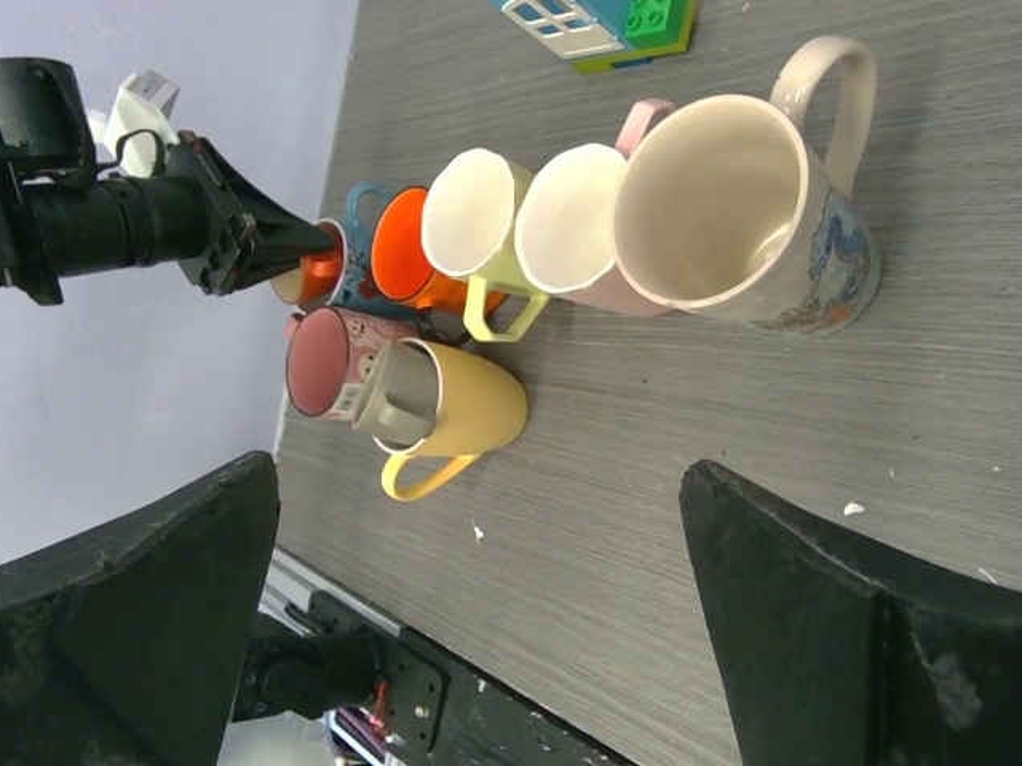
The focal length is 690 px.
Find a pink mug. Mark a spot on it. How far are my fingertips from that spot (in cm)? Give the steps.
Where the fingertips would meet: pixel (477, 475), depth ≈ 14.9 cm
Pink mug: pixel (337, 335), depth ≈ 51.1 cm
Forward = object depth − fingertip depth = 51.1 − 14.9 = 36.2 cm
Right of the fingertips ≈ -11.1 cm
Down from the fingertips ≈ -5.9 cm
Straight-line distance = √(forward² + right² + down²) = √(36.2² + (-11.1)² + (-5.9)²) = 38.3 cm
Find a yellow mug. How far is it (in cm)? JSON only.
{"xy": [483, 399], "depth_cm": 48.1}
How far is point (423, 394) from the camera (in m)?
0.448
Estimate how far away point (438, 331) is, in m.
0.526
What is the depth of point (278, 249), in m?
0.497
